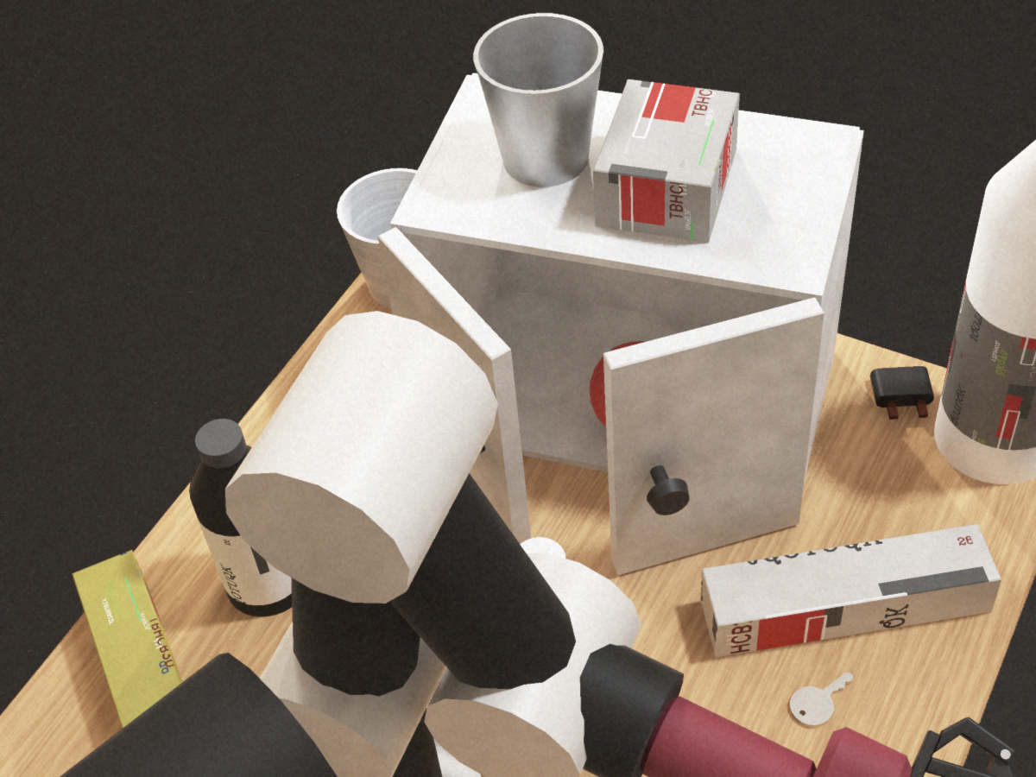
I want the one farther from the camera, the cup at column 541, row 119 or the charger at column 902, row 388.
The charger is the more distant one.
Quick one: depth of the spot at pixel column 764, row 632?
About 1012 mm from the camera.
Which has the larger distance to the camera, the spot at pixel column 835, row 697 or the spot at pixel column 201, row 84?
The spot at pixel column 201, row 84 is more distant.
If I'm looking through this camera, how far away is the spot at pixel column 115, row 723?
The depth is 1027 mm.
What distance separates the spot at pixel column 747, row 183 from the camera?
I'd say 1004 mm.
What depth would a depth sensor at the camera report for the spot at pixel column 584, row 354?
It's roughly 1205 mm from the lens.
